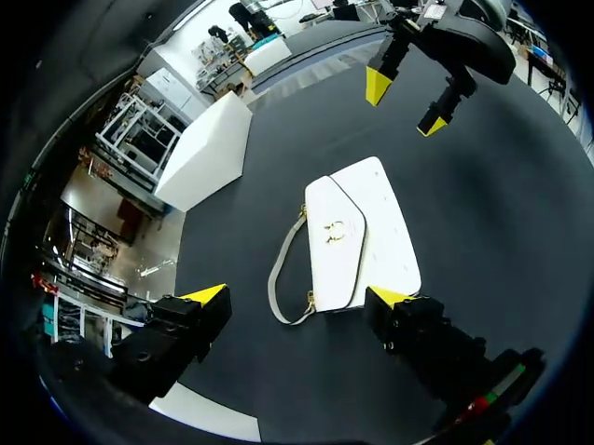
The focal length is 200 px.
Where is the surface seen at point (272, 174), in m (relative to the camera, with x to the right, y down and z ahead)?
(-0.059, -0.117, 0.471)

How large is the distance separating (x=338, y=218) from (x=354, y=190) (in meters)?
0.048

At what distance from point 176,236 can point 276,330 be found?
2830 mm

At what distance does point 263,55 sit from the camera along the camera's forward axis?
1022 millimetres

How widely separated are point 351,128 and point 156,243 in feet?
12.171

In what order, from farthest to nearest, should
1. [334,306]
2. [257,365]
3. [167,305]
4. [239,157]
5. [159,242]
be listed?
[159,242], [239,157], [257,365], [334,306], [167,305]

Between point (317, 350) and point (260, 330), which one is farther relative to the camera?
point (260, 330)

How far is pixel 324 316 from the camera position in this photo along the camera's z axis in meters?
0.270

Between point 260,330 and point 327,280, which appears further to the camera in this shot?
point 260,330

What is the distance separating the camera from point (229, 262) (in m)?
0.420

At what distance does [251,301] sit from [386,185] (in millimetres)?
304

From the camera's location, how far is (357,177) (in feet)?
0.906

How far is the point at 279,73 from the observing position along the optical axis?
903 millimetres

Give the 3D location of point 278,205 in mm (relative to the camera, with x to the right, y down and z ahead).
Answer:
(-39, -36, 415)

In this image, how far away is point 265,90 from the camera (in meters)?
0.958

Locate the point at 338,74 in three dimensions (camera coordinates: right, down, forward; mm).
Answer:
(155, -546, 563)

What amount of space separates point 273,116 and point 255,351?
684 millimetres

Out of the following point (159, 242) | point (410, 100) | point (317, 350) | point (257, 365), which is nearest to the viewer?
point (317, 350)

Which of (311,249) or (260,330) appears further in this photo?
(260,330)

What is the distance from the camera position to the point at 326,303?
0.735 feet

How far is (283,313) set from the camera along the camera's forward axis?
0.304 meters

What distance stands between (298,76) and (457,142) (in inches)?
29.48

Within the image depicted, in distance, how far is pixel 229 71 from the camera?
3658mm
